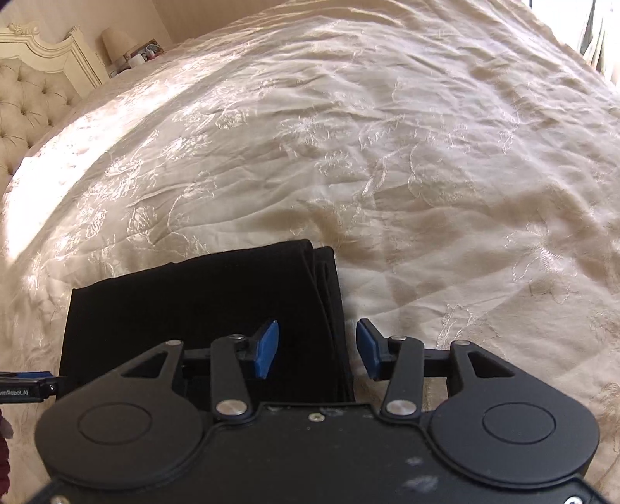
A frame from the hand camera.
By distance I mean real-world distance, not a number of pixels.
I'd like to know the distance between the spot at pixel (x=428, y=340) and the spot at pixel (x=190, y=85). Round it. 73cm
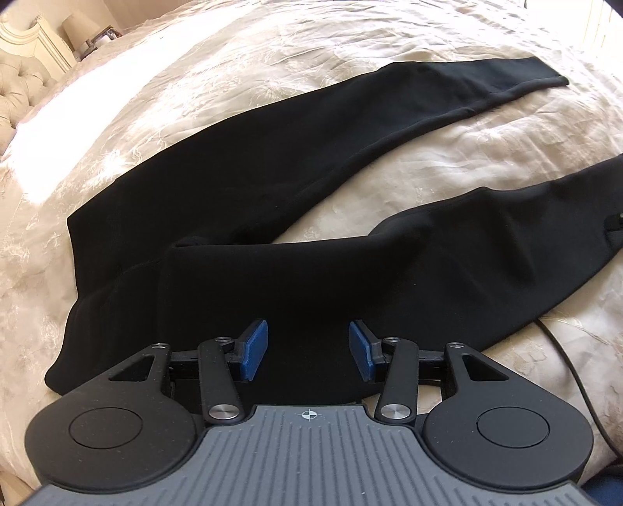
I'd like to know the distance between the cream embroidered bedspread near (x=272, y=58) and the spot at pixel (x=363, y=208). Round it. 34cm
